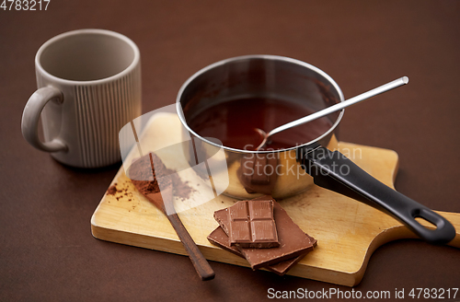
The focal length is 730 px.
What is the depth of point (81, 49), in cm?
72.1
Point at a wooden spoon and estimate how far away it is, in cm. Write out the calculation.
Pixel: (166, 206)
Opposite edges: (139, 158), (210, 279)
Size in the image = sqrt((210 - 139)^2 + (279 - 158)^2) = 140 px
Actual size ≈ 12.8 cm
Distance = focal length * actual size / size in the image = 730 * 12.8 / 140 = 66.7 cm
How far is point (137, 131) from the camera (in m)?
0.74
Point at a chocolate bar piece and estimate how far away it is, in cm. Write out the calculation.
Pixel: (284, 238)
Opposite edges: (214, 217), (313, 247)
Size in the image = sqrt((313 - 214)^2 + (247 - 217)^2) = 103 px
Actual size ≈ 8.6 cm
Distance = focal length * actual size / size in the image = 730 * 8.6 / 103 = 61.0 cm
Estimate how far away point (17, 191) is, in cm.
70.8
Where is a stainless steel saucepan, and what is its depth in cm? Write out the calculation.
Pixel: (301, 155)
Opposite edges: (193, 75), (447, 240)
Size in the image = sqrt((447 - 193)^2 + (240 - 75)^2) = 303 px
Actual size ≈ 27.4 cm
Distance = focal length * actual size / size in the image = 730 * 27.4 / 303 = 66.0 cm
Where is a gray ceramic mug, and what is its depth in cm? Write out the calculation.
Pixel: (84, 96)
Opposite edges: (63, 162), (104, 29)
Size in the image = sqrt((104 - 63)^2 + (162 - 29)^2) = 139 px
Actual size ≈ 13.3 cm
Distance = focal length * actual size / size in the image = 730 * 13.3 / 139 = 69.8 cm
